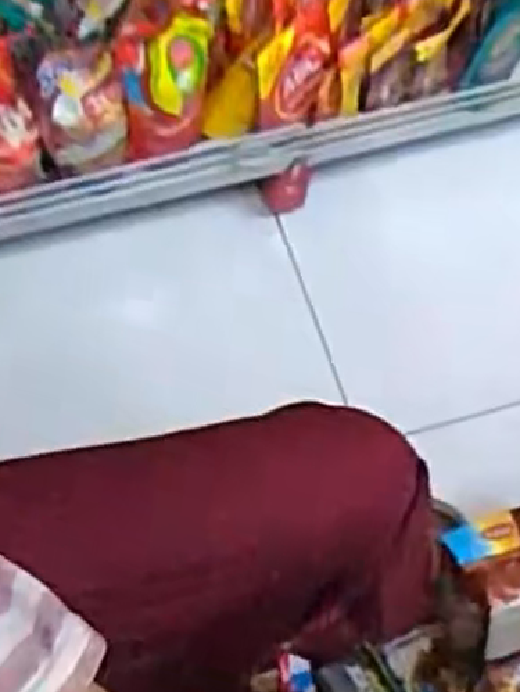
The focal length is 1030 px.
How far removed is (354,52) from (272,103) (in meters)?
0.09

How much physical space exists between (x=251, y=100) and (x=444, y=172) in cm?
28.6

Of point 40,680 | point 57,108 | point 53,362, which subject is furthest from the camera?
point 53,362

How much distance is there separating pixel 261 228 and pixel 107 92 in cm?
31.1

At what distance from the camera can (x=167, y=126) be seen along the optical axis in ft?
3.11

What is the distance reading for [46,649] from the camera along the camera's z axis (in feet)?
1.47

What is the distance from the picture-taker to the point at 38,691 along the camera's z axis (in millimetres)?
437

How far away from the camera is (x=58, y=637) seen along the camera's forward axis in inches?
17.82

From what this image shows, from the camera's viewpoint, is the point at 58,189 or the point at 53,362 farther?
the point at 53,362

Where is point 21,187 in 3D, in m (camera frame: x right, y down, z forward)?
(-0.220, -0.145, 0.949)

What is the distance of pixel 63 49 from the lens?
854 mm

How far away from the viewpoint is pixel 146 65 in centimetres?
90.1

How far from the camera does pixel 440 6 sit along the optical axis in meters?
1.02

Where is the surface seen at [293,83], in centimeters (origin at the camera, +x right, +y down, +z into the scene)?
(3.0, -24.8, 100.4)

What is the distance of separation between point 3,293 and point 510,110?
58.6 cm

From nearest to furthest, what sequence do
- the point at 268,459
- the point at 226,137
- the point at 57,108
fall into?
the point at 268,459
the point at 57,108
the point at 226,137

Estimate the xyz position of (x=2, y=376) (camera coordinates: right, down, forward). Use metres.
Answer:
(-0.296, 0.035, 1.166)

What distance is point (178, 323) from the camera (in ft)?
3.85

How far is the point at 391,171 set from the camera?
118.2 centimetres

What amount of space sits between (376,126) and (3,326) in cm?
46.2

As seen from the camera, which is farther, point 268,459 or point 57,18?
point 57,18

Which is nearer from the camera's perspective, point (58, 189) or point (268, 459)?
point (268, 459)

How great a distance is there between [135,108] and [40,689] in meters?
0.60
